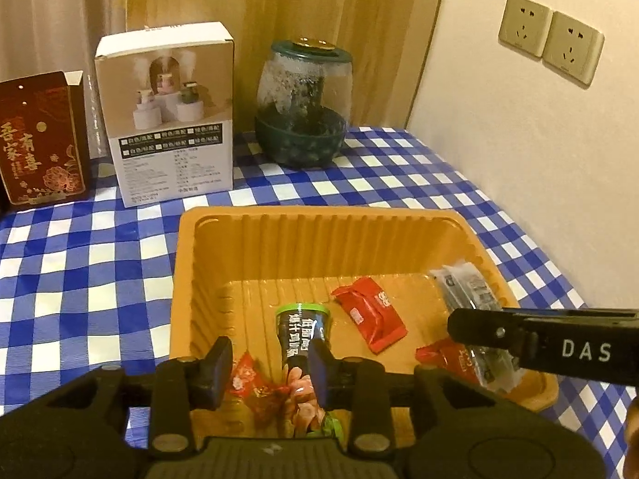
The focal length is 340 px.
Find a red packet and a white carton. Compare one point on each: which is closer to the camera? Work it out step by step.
Red packet: at (370, 320), depth: about 27.3 cm
White carton: at (169, 117), depth: about 31.1 cm
Comparison: 27.3 < 31.1
Closer: red packet
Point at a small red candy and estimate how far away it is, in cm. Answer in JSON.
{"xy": [249, 377], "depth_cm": 22.3}
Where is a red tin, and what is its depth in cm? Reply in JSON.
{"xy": [38, 140], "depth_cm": 29.4}
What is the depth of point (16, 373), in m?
0.213
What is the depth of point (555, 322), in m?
0.093
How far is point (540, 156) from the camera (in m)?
0.366
